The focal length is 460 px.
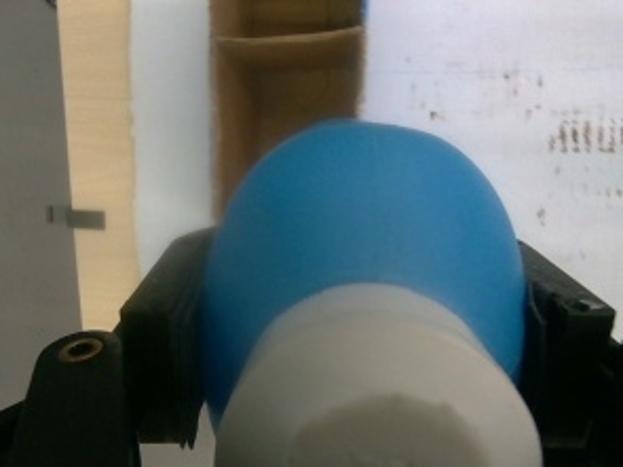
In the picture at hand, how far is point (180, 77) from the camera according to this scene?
46.4 cm

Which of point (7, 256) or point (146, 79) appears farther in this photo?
point (7, 256)

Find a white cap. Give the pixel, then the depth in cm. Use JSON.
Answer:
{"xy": [379, 396], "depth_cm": 5.1}

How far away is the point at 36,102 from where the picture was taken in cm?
112.5

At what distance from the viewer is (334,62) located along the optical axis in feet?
1.347

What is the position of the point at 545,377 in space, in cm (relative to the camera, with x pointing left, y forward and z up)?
(-3.8, 7.5, -2.3)

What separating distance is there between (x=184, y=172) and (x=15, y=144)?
0.927 metres

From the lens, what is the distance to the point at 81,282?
522mm

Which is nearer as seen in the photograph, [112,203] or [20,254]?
[112,203]

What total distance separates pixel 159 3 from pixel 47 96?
2.779 feet

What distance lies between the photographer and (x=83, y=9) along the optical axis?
0.463 m

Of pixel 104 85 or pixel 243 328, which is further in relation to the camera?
pixel 104 85

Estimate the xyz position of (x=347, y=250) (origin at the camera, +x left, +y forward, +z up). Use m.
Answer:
(-0.006, 0.072, -0.003)

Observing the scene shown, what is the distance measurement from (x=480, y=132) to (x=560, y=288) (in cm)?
40.4

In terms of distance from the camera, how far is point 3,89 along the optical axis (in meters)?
1.126

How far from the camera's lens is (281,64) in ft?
1.302

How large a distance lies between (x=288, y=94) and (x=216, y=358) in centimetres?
40.6

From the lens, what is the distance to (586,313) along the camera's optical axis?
0.238ft
